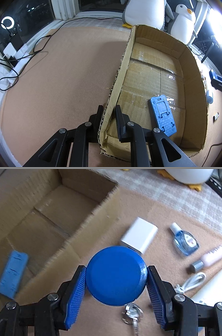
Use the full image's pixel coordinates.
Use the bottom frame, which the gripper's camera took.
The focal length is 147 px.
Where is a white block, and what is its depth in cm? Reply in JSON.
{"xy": [139, 238], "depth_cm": 19.7}
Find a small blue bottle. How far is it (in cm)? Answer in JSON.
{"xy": [184, 240], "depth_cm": 19.9}
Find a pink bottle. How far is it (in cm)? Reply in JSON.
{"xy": [210, 257], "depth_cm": 18.0}
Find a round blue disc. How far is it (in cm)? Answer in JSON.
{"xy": [115, 275], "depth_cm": 10.1}
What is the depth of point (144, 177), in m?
0.303
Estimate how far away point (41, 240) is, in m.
0.222
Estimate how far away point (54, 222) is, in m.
0.236
